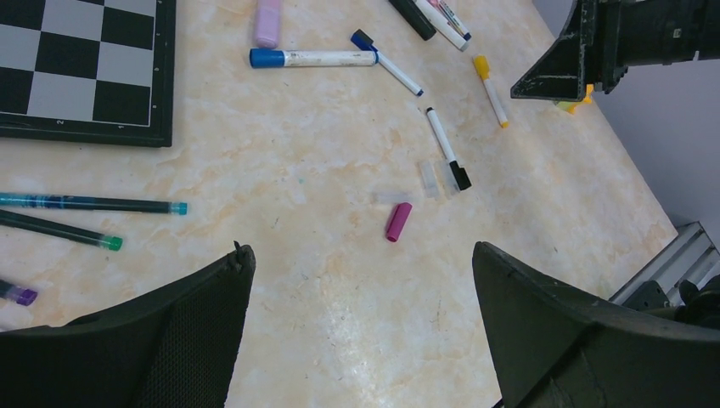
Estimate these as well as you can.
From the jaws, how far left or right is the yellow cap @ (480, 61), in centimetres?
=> 15.6 centimetres to the right
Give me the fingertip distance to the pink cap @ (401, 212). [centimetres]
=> 21.0 centimetres
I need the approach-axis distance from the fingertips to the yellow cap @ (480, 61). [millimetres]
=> 389 millimetres
